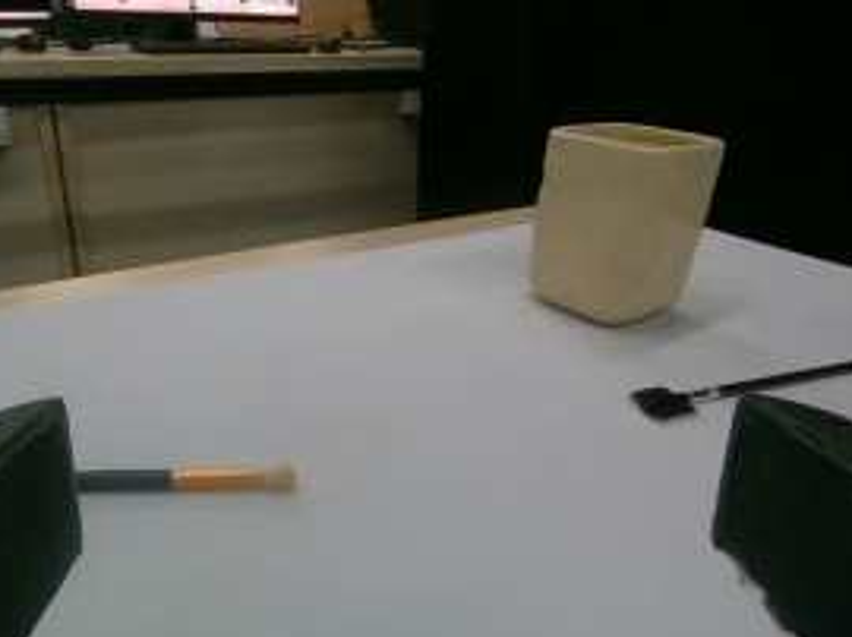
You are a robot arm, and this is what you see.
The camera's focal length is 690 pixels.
Question: Compared to 8 inches, is the cream square cup wider?
a) Yes
b) No
Answer: b

Question: Between the orange ferrule and the cream square cup, which is further from where the shot was taken?
a) the orange ferrule
b) the cream square cup
Answer: b

Question: Give me the direct distance from the orange ferrule seen at x=184, y=477 to the cream square cup seen at x=623, y=222.
a) 11 inches
b) 46 inches
c) 23 inches
d) 6 inches
Answer: a

